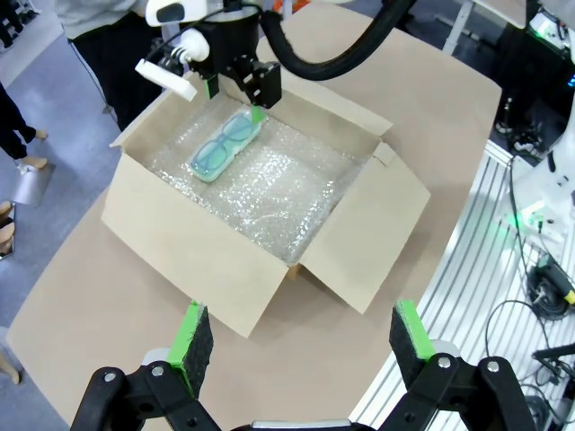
From the camera, how far is the point at column 215, row 338 (inches)? 18.8 inches
Report the depth value at the box @ column 199, row 256. (in inches) 18.0 inches
If I'm looking through this camera, how far away is the point at column 344, row 270 (inches)? 17.3 inches
How far is the box @ column 199, row 256 located from the point at column 464, row 373 (inches)? 16.2 inches
Please give distance of the point at column 260, row 241 from the point at column 215, row 338. (in inches) 6.7 inches
